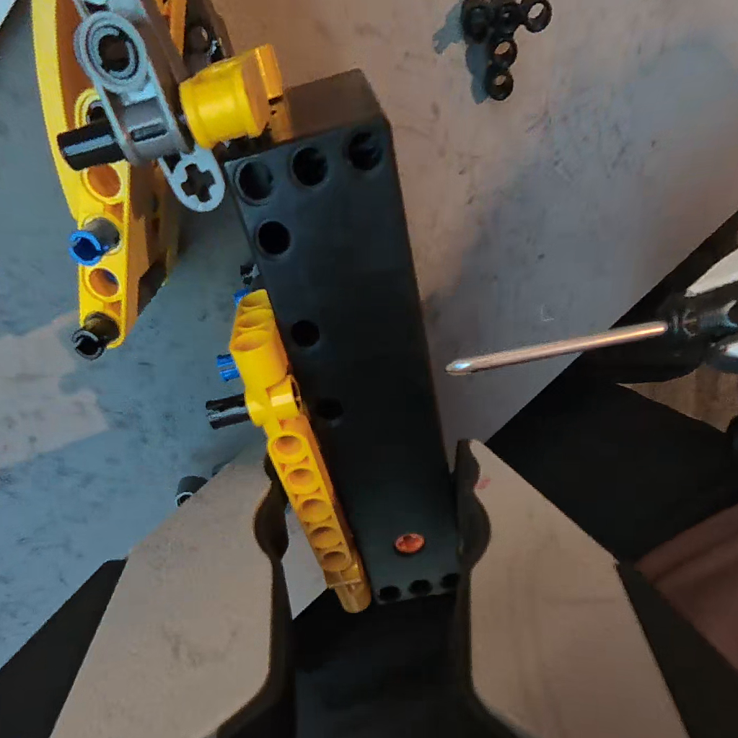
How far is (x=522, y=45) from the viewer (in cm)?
20.4

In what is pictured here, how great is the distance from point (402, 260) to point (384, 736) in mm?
210

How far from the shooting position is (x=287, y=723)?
0.07 metres

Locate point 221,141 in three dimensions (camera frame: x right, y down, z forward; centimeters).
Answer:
(-1.9, -2.8, 8.5)

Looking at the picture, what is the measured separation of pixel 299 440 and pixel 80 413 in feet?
0.23

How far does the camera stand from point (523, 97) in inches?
8.25

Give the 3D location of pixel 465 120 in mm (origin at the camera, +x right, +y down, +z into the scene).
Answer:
(30, -72, 198)

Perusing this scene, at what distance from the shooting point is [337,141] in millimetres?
93

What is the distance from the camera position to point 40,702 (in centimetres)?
6.4

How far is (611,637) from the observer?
0.239 feet

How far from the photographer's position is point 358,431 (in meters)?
0.11

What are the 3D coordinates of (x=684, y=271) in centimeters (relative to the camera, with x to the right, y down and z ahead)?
(18.3, -5.1, 35.3)

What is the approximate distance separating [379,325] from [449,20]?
11.9cm

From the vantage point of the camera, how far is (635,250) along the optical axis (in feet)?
0.89

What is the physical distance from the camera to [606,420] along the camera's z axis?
12.45 inches
